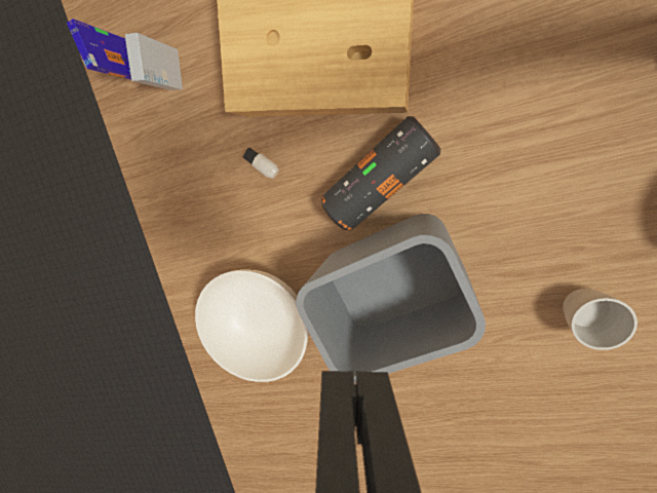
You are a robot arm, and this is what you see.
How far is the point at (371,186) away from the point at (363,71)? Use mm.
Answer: ~110 millimeters
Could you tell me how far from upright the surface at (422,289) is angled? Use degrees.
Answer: ~90°
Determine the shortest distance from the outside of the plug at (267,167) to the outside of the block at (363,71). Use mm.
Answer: ~37 millimeters
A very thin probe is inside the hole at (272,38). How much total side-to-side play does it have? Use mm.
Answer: ~15 millimeters
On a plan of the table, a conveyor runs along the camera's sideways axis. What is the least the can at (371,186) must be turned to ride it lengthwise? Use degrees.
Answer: ~43°
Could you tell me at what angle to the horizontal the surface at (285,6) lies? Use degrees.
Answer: ~0°
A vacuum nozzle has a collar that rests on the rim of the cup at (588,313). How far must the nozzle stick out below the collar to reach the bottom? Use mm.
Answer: ~37 millimeters
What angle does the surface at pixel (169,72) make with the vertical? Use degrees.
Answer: ~0°
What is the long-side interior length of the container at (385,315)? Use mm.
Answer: ~147 millimeters
